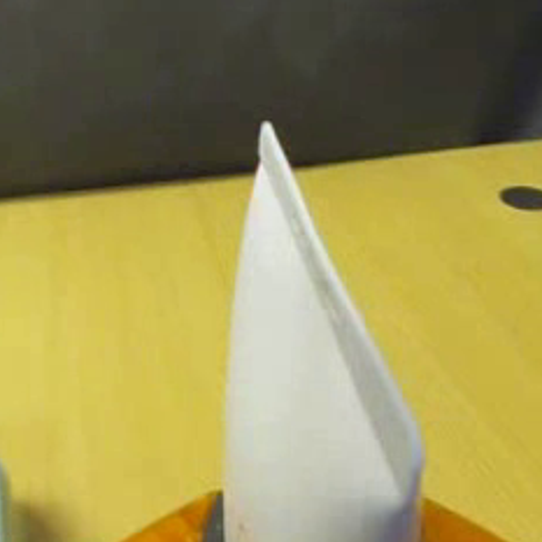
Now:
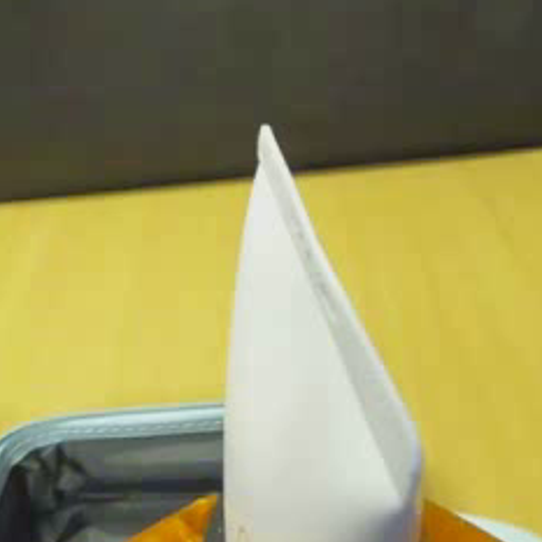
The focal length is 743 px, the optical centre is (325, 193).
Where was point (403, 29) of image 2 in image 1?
[116, 41]
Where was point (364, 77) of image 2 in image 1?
[76, 96]
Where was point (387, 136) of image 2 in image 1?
[103, 157]
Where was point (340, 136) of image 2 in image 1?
[54, 158]
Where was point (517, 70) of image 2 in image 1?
[243, 87]
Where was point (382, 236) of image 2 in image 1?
[78, 263]
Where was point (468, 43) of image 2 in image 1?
[188, 57]
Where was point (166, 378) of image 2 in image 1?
out of view
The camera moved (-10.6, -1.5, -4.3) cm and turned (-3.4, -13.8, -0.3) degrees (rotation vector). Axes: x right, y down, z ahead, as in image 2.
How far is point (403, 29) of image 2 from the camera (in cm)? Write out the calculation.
In image 1: (116, 41)
Lens distortion: too large to triangulate
Depth by eye ≈ 70.8 cm
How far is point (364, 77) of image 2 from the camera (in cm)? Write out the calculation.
In image 1: (76, 96)
Lens distortion: too large to triangulate
Depth by eye ≈ 72.9 cm
